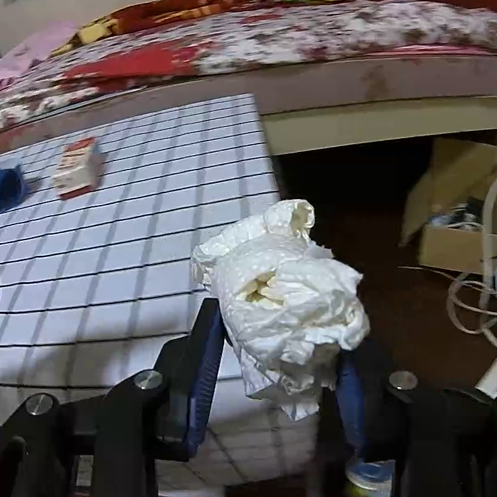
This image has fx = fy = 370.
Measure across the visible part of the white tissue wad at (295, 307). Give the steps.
Physical size: about 4.0 cm
Edge pixels: (230, 337), (360, 278)
Apparent size = sqrt((360 - 230)^2 + (337 - 278)^2) = 143 px
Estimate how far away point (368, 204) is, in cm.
104.7
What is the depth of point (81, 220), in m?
0.37
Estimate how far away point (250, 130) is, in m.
0.49
